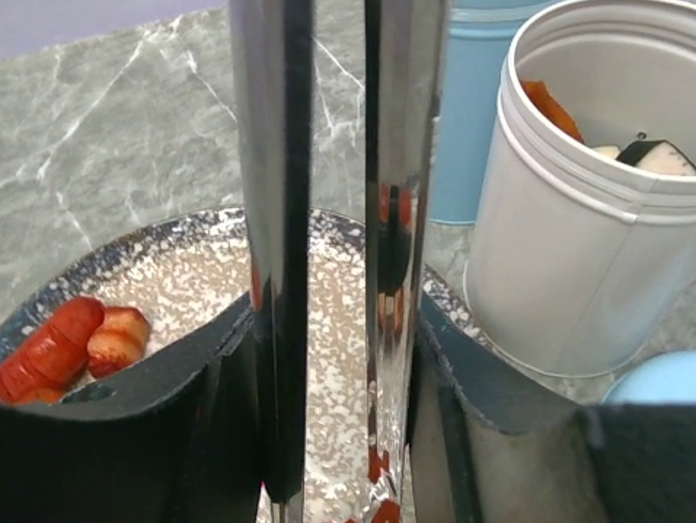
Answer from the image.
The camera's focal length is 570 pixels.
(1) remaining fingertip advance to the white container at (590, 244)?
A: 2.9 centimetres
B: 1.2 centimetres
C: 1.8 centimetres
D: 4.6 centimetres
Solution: D
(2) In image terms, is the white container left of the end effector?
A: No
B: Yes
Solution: A
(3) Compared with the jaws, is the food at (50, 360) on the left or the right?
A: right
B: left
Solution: B
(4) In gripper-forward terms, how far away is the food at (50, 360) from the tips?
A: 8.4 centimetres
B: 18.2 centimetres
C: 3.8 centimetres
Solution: C
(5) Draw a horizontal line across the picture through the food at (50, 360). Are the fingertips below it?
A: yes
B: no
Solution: B
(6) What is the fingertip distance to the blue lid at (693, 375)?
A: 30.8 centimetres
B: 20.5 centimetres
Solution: B
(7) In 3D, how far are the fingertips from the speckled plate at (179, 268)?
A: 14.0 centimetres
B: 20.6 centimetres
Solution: B
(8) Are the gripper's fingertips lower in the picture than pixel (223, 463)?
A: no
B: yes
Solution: A
